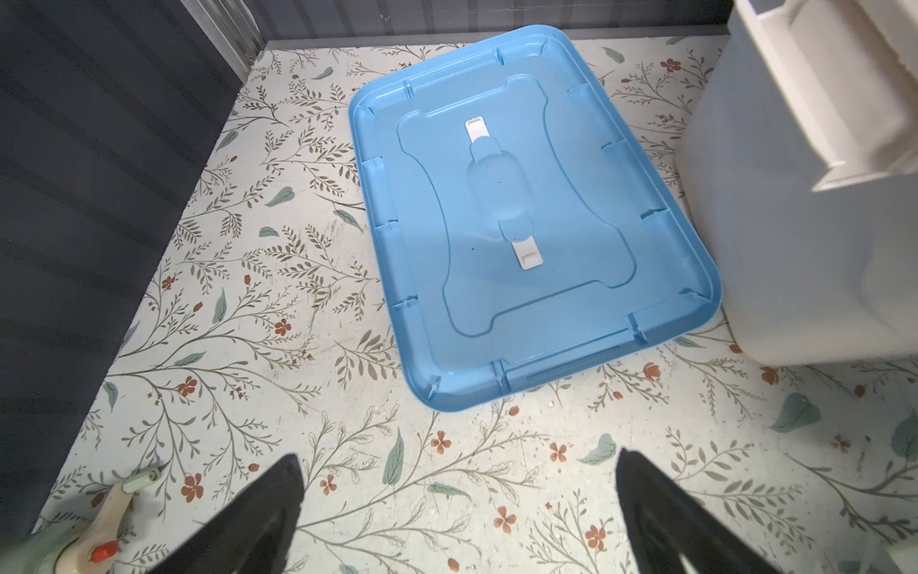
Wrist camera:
If this photo were rotated 90 degrees clockwise, would the white bin at x=814, y=240 end up nearer the top or bottom?
A. bottom
B. top
=> A
If a marble started at the white bin at x=814, y=240 and rolled straight toward the right edge of the photo, would it cross the photo's centre line?
A. no
B. yes
=> A
